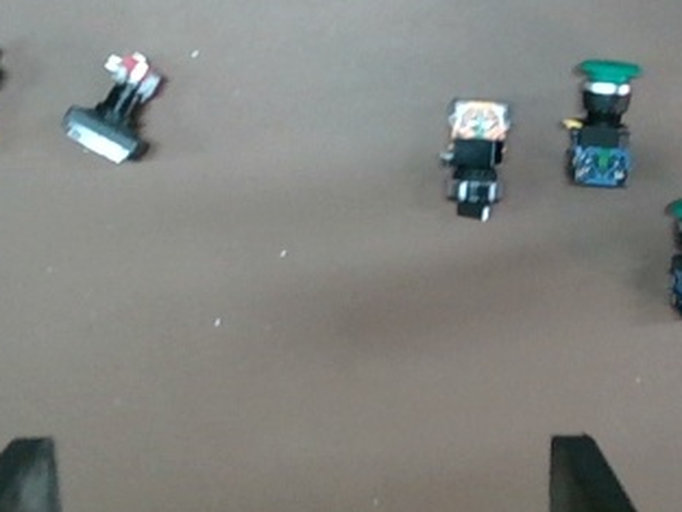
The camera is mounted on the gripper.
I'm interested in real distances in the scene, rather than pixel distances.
Straight-line distance, the spot at pixel (284,238) to the spot at pixel (341,334): 7.7 cm.
Measured from the camera, the spot at pixel (70,508) is 63.4 cm away.
Straight-line distance, the spot at pixel (441,46) to the spot at pixel (421,454): 28.1 cm.
Of the pair the spot at pixel (441,46) and the spot at pixel (279,491), the one farther out is the spot at pixel (279,491).
